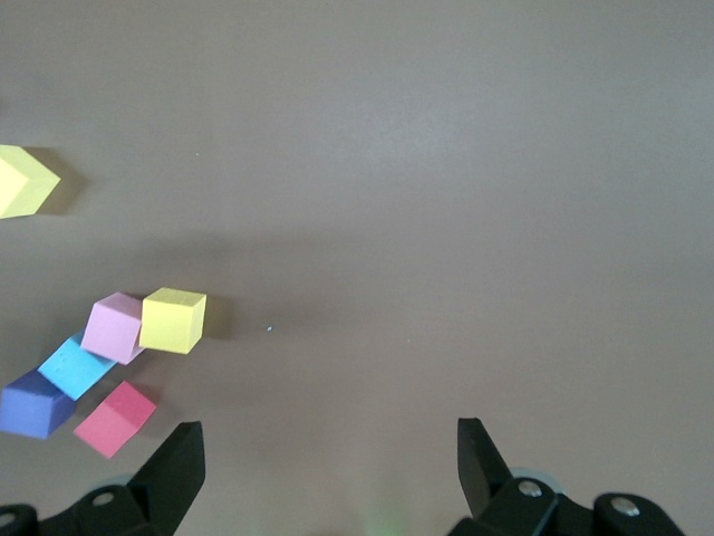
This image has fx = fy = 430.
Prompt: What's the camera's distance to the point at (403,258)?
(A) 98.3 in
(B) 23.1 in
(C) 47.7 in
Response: B

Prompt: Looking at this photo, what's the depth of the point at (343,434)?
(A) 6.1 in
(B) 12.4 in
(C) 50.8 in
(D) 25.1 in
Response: D

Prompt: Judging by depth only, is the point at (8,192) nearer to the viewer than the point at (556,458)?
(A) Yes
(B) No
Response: A

